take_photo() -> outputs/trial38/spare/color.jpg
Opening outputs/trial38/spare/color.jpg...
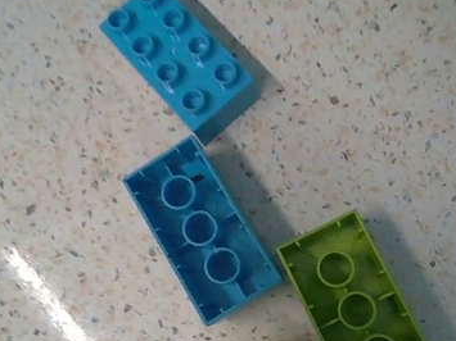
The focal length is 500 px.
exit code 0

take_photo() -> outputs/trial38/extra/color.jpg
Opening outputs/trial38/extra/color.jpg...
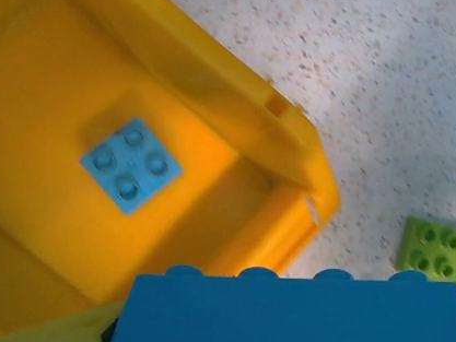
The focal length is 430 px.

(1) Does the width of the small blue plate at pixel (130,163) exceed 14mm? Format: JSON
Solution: {"answer": true}
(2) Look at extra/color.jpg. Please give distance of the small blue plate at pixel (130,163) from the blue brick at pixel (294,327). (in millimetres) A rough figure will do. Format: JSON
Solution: {"answer_mm": 137}
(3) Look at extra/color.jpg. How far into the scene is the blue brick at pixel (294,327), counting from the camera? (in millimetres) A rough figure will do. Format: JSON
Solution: {"answer_mm": 71}
